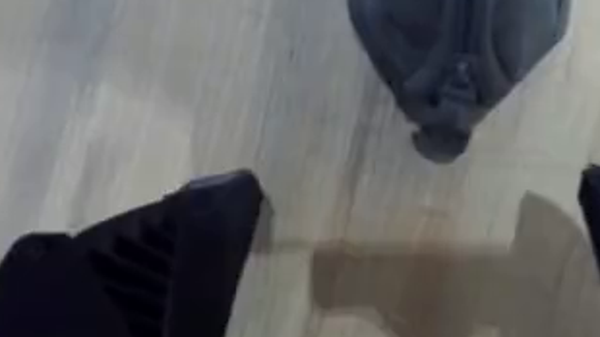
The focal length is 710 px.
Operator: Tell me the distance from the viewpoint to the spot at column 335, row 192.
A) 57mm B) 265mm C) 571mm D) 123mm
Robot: B
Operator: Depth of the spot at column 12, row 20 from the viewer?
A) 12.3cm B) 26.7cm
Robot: B
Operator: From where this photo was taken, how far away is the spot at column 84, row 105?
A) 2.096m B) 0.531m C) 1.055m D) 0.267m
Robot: D
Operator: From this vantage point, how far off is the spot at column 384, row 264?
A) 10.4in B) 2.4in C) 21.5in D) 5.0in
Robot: A
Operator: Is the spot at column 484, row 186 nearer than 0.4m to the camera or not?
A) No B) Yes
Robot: B
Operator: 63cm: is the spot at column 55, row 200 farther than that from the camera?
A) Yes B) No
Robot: B
